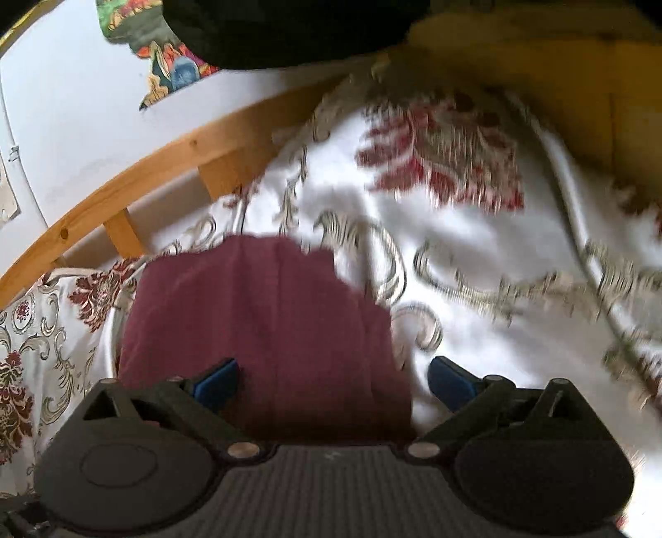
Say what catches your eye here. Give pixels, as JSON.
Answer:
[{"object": "white wall", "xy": [83, 124]}]

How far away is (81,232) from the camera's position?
1.223 feet

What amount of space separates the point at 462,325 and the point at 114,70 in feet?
2.019

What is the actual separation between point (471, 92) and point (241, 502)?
0.359 meters

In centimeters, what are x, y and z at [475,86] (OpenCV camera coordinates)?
(15.6, -22.1, 25.9)

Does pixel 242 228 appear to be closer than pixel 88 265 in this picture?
Yes

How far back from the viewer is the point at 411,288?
18.0 cm

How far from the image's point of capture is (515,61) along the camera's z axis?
0.701 feet

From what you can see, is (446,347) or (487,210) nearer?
(446,347)

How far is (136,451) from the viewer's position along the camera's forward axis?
0.162 ft

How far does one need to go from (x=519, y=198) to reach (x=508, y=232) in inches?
1.48

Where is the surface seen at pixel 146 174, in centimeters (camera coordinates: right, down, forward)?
(-28.1, -16.8, 37.2)

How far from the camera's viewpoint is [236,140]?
0.392 m

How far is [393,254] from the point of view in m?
0.194

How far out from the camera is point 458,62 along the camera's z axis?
288 mm

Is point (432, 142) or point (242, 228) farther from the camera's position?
point (242, 228)

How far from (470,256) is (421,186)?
6.6 centimetres

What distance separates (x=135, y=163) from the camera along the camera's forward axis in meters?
0.367
